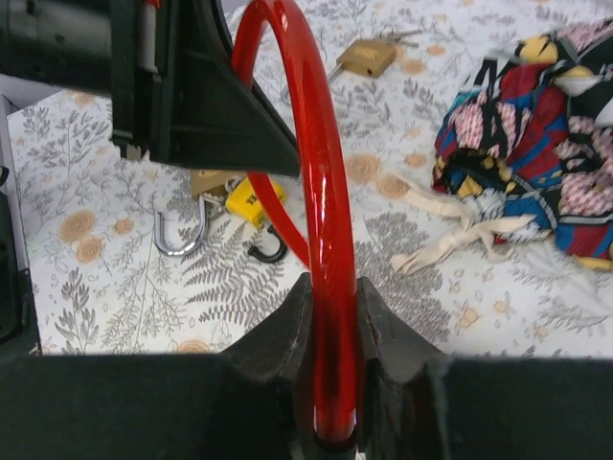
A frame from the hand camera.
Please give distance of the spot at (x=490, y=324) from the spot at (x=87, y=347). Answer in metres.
0.34
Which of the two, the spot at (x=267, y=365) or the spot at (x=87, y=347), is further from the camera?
spot at (x=87, y=347)
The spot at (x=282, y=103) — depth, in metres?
0.49
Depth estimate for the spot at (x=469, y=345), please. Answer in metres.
0.30
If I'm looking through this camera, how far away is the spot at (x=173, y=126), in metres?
0.22
